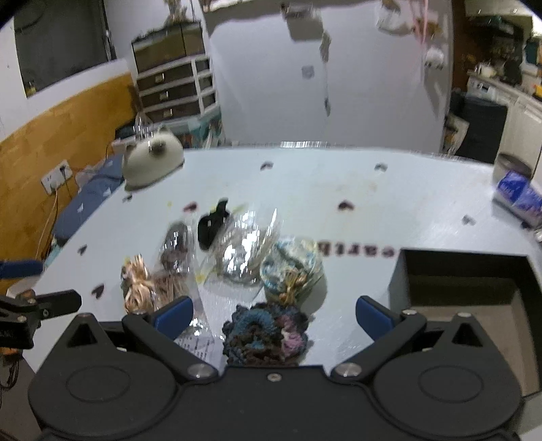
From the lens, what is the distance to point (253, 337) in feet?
0.740

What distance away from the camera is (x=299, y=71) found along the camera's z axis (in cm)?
97.3

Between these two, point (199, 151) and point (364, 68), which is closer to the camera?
point (199, 151)

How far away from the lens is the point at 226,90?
1.111m

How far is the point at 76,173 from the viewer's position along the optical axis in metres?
0.899

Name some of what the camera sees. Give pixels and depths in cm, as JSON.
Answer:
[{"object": "black box", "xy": [464, 271], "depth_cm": 23.9}]

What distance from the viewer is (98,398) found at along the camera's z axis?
0.040m

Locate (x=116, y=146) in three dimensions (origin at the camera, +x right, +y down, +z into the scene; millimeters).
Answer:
(-828, -461, 1060)

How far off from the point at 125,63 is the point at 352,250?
63.07 inches

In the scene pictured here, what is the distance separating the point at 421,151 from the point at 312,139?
0.557 meters

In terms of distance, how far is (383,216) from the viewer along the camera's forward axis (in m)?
0.388

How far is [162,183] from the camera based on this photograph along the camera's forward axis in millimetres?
571

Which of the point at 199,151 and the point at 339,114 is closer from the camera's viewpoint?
the point at 199,151

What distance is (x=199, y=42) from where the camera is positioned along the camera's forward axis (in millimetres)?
892

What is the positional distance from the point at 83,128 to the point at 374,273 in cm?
135.0

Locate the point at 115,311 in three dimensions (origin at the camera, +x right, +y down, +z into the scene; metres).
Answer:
(-0.235, 0.112, 0.305)

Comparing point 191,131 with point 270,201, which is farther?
point 191,131

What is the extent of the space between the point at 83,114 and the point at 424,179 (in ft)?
4.641
